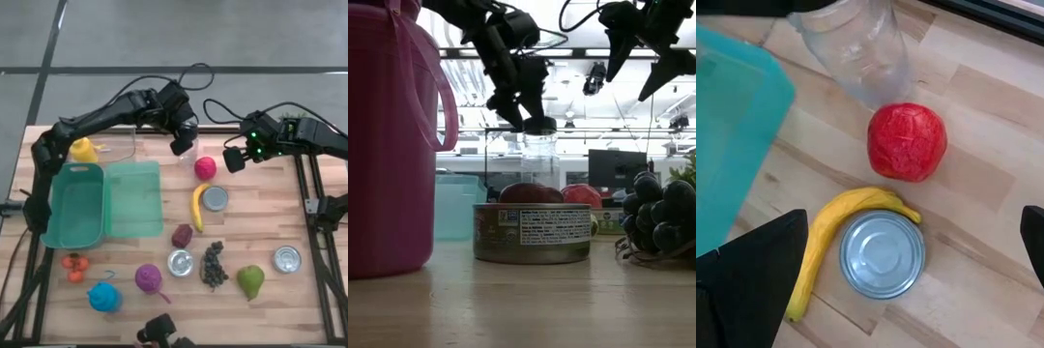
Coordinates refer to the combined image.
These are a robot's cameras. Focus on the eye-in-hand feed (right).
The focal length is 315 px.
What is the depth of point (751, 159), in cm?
37.1
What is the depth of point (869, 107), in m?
0.367
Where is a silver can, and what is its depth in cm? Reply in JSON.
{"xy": [882, 253], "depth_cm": 31.2}
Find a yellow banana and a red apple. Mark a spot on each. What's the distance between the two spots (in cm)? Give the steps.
Yellow banana: at (819, 231), depth ≈ 32.4 cm
Red apple: at (906, 141), depth ≈ 27.6 cm
Difference in the image plane ≈ 12.4 cm
Depth difference = 32.4 - 27.6 = 4.8 cm
Total distance = √(difference in the image plane² + depth difference²) = √(12.4² + 4.8²) = 13.3 cm
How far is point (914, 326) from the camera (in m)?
0.321
